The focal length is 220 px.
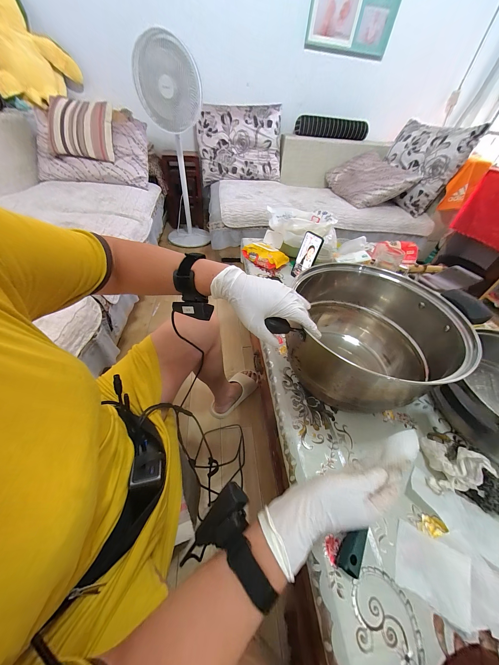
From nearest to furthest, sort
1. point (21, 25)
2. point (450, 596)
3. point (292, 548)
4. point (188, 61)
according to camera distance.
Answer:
point (292, 548) < point (450, 596) < point (188, 61) < point (21, 25)

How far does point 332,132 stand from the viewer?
1802mm

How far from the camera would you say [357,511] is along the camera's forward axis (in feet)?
0.817

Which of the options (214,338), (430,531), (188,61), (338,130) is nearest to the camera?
(430,531)

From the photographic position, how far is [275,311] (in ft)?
1.068

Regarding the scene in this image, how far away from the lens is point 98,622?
25.1cm

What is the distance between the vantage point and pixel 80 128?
1291 mm

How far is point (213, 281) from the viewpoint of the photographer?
0.323 metres

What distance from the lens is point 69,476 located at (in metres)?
0.205

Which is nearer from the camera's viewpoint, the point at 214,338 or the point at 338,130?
the point at 214,338

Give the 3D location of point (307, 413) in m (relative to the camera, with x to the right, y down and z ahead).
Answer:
(0.117, 0.163, 0.439)

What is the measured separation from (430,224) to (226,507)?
2.054 m

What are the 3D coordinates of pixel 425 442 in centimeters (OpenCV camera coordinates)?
(32.0, 20.0, 39.6)

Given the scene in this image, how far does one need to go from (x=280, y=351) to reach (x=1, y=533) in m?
0.476

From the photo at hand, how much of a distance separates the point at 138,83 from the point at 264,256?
55.73 inches

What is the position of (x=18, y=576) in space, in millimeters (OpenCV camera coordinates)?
(-163, 172, 153)

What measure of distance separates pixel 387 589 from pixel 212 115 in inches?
87.38

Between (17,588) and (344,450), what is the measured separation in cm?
41.5

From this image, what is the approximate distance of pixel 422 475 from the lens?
0.373 metres

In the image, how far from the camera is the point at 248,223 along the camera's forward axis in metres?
1.381

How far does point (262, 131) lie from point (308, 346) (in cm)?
193.5

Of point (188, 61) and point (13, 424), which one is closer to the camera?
point (13, 424)
